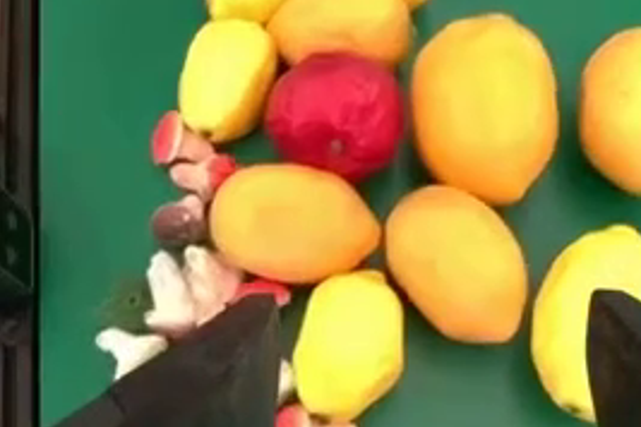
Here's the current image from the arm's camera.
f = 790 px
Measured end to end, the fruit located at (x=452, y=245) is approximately 8 cm.
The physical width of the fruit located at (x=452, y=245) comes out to 6 cm.
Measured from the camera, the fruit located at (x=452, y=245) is 36 cm away.
